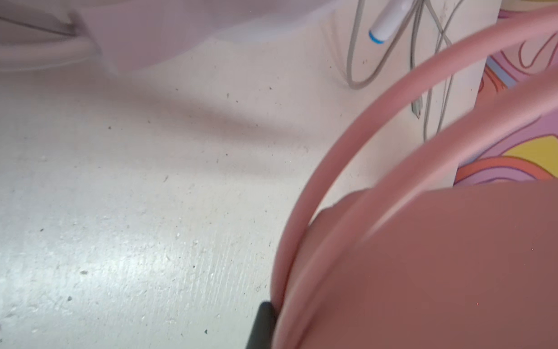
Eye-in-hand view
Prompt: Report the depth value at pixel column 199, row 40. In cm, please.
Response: That's 10.1 cm.

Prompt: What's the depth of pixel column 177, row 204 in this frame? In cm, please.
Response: Looks like 17.9 cm.

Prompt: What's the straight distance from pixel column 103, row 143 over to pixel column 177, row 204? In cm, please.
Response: I get 5.3 cm.

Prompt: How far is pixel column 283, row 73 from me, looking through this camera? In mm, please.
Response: It's roughly 212 mm from the lens.

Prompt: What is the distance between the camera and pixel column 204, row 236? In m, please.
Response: 0.201 m, roughly.

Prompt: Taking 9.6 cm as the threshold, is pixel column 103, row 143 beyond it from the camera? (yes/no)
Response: yes

